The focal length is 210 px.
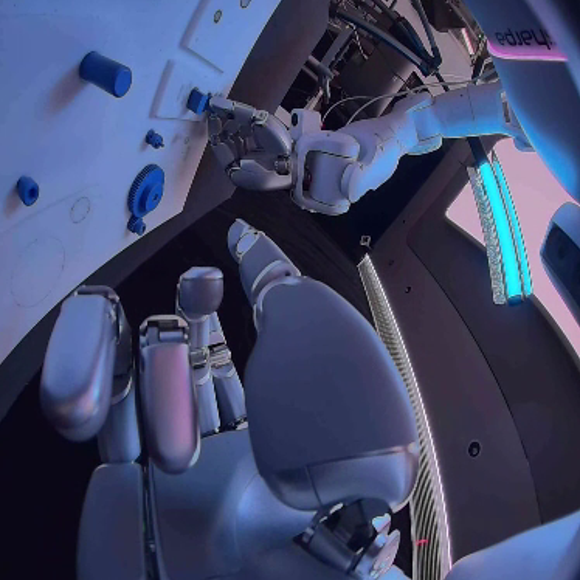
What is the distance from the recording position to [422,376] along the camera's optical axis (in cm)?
148.6

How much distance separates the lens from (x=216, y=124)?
25.4 centimetres

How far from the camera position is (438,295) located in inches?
68.06

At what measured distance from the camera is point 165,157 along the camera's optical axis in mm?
229

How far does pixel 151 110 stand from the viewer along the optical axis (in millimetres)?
154

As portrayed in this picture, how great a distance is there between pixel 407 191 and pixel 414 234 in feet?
2.195

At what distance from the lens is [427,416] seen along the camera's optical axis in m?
1.282

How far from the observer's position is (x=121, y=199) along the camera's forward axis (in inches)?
7.26

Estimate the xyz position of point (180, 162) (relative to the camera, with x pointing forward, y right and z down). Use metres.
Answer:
(0.275, -0.164, -0.164)

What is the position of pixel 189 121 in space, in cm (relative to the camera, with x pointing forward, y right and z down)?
(23.3, -12.9, -19.0)

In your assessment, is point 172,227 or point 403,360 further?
point 403,360

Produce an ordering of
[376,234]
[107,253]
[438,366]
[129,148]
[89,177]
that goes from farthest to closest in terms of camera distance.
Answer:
1. [376,234]
2. [438,366]
3. [107,253]
4. [129,148]
5. [89,177]

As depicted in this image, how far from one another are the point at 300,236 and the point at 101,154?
2020 mm

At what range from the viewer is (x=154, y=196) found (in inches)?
8.85

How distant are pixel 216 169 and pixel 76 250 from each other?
38.2cm

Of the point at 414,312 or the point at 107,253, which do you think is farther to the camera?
the point at 414,312

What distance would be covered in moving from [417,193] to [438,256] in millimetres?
1121

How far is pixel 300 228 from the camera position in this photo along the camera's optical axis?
2221mm

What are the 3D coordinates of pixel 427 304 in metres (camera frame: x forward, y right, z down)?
(1.787, 1.309, 0.092)

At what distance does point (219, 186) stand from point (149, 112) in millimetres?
433

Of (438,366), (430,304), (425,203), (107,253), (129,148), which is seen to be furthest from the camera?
(425,203)

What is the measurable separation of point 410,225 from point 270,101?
2579 millimetres
